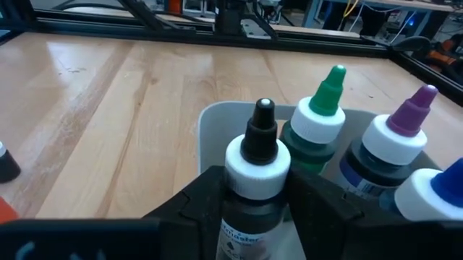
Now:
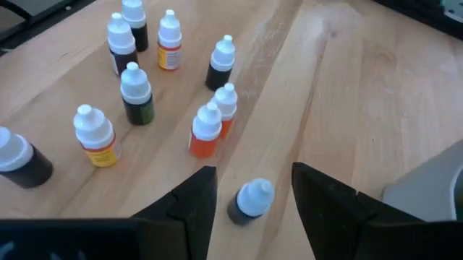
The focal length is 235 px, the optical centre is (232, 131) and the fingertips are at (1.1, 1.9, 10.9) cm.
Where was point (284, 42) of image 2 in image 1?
[99, 105]
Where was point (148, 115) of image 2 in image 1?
out of view
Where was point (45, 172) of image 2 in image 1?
out of view
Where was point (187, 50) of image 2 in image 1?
out of view
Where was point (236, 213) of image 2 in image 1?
out of view
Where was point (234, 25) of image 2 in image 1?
[39, 108]
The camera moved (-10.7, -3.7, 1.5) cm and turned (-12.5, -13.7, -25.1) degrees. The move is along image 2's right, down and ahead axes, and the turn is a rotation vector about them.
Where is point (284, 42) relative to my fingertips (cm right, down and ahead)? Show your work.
Match in image 1: (99, 105)
Lens distortion: small
Without the rotation = (99, 105) rotated by (12.5, 13.7, 25.1) degrees = (191, 15)
Shift in x = 191 - 284 = -93 px
Pixels from centre = 191 - 232 = -41 px
Depth = (focal length × move right - pixels from centre × move ahead) / shift = (235 × (-10.7) - (-41) × 1.5) / (-93) = (-2514.5 - (-61.5)) / (-93) = -2453 / (-93) = 26.4 cm
Right of the camera = (x - centre x) × depth / focal length = (284 - 232) × 26.4 / 235 = 5.8 cm
Down from the camera = (y - centre y) × depth / focal length = (42 - 131) × 26.4 / 235 = -10.0 cm
From the fingertips = (right, down, depth) - fingertips = (5.8, -10.0, 26.4) - (1.1, 1.9, 10.9) = (4.7, -11.9, 15.5) cm
Between the fingers? no
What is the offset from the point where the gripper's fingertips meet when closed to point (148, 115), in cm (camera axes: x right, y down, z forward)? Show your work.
Match in image 1: out of view, so can't triangulate
Depth ≈ 16.1 cm
Right of the camera = (x - centre x) × depth / focal length = (148 - 232) × 16.1 / 235 = -5.8 cm
Down from the camera = (y - centre y) × depth / focal length = (115 - 131) × 16.1 / 235 = -1.1 cm
From the fingertips = (right, down, depth) - fingertips = (-5.8, -1.1, 16.1) - (1.1, 1.9, 10.9) = (-6.9, -3.0, 5.2) cm
Between the fingers? no
